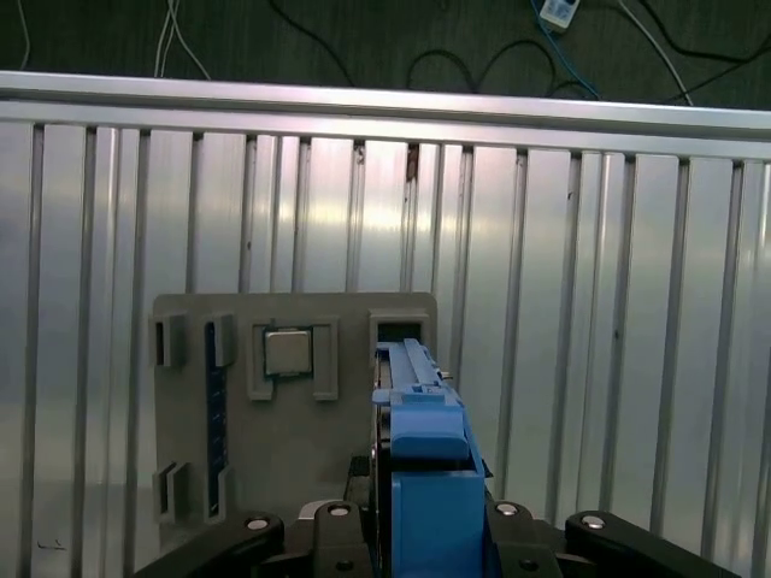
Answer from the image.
Give your best guess for how wide the small silver chip is. Answer: ~1.2 in.
What's the spatial distance between the gray holder plate at (302, 458) and the small silver chip at (290, 352)? Answer: ~3.2 in.
I want to know how far the small silver chip is from the camera. Answer: ~13.4 in.
Camera-to-table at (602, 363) range? Answer: ~14.0 in.
